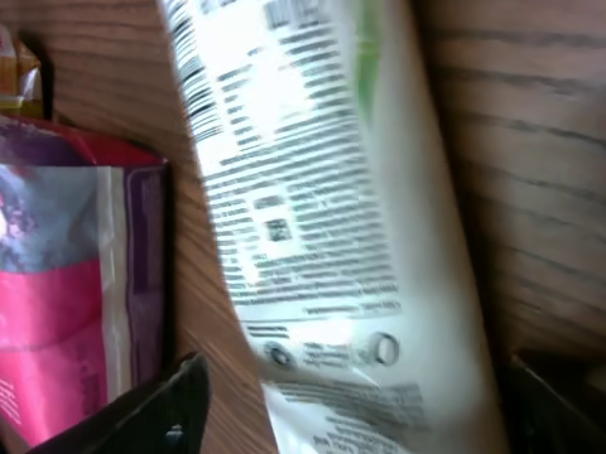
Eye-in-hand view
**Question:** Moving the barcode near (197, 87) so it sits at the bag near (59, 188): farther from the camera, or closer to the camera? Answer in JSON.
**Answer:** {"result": "farther"}

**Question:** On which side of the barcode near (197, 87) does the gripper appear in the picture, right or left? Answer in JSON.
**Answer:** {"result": "right"}

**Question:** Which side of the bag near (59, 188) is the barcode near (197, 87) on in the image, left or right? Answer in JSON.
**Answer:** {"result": "right"}

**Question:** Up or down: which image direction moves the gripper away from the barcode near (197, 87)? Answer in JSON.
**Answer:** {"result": "down"}

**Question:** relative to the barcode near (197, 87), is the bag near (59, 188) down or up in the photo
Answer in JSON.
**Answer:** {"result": "down"}

